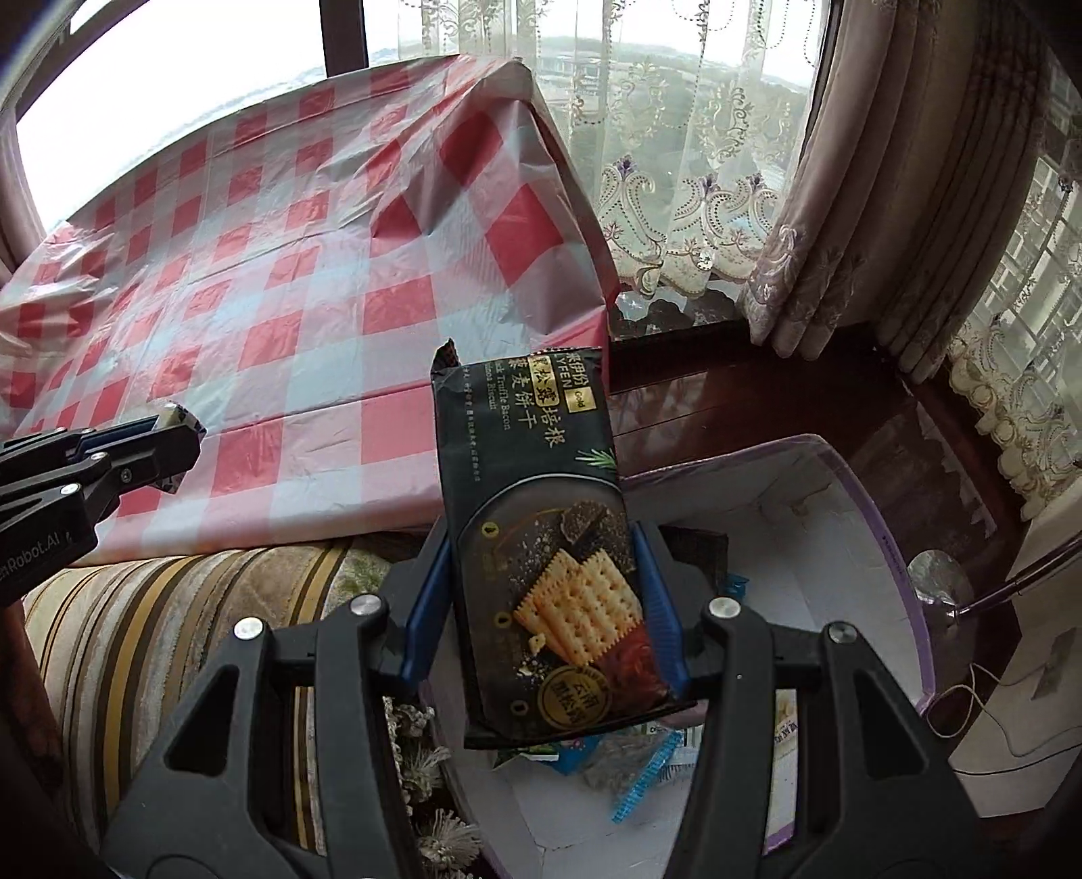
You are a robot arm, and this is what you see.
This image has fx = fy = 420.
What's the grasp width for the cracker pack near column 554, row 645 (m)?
Around 0.048 meters.

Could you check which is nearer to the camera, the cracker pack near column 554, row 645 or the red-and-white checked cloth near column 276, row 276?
The cracker pack.

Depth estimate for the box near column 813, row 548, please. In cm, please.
Around 29.4 centimeters.

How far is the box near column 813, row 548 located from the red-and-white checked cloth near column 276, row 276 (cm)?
Around 55.7 centimeters.

